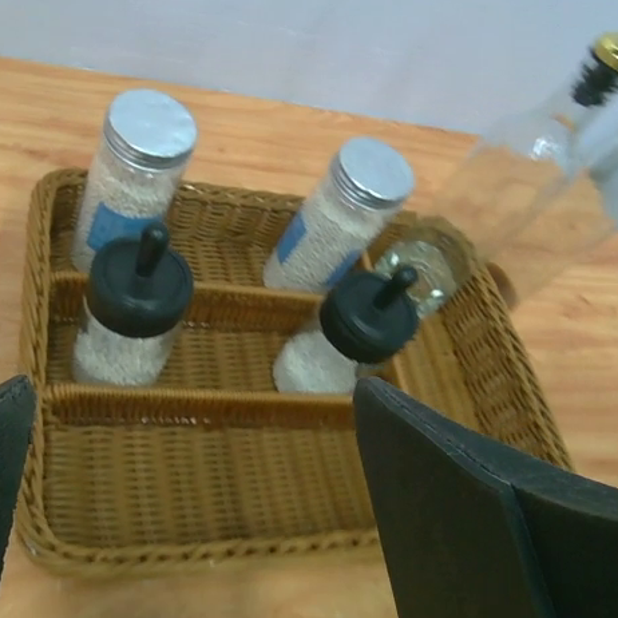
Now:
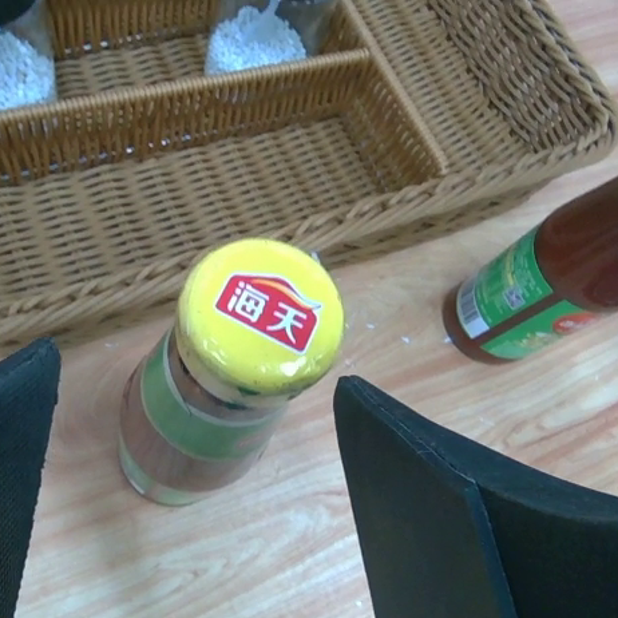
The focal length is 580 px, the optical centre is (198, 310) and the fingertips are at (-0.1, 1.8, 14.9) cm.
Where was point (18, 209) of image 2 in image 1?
[107, 446]
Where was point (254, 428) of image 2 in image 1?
out of view
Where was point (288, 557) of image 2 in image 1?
out of view
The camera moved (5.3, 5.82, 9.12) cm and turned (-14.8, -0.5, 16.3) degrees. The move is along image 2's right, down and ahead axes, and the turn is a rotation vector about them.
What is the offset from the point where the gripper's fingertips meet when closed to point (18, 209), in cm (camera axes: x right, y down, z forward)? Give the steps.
Match in image 1: (107, 446)
Lens distortion: small
Without the rotation = (107, 446) rotated by (14.8, 0.5, -16.3) degrees = (135, 314)
Disparity in x = 135 − 18 = 117 px
Pixels from centre = 135 − 198 = -63 px
Depth = (focal length × move right − pixels from centre × move ahead) / disparity = (580 × 5.3 − (-63) × 9.12) / 117 = (3074 − (-574.56)) / 117 = 3648.56 / 117 = 31.2 cm
Right of the camera ≈ -9.8 cm
Down from the camera ≈ -5.5 cm
Offset = (right, down, depth) − fingertips = (-9.8, -5.5, 31.2) − (-0.1, 1.8, 14.9) = (-9.7, -7.3, 16.3) cm
Is that point where the fingertips would close? no
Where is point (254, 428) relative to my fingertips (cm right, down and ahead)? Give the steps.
Match in image 1: out of view, so can't triangulate
Depth by eye ≈ 13.7 cm
Right of the camera = (x − centre x) × depth / focal length = (254 − 198) × 13.7 / 580 = 1.3 cm
Down from the camera = (y − centre y) × depth / focal length = (428 − 310) × 13.7 / 580 = 2.8 cm
Offset = (right, down, depth) − fingertips = (1.3, 2.8, 13.7) − (-0.1, 1.8, 14.9) = (1.4, 1.0, -1.2) cm
Is that point where the fingertips would close? yes
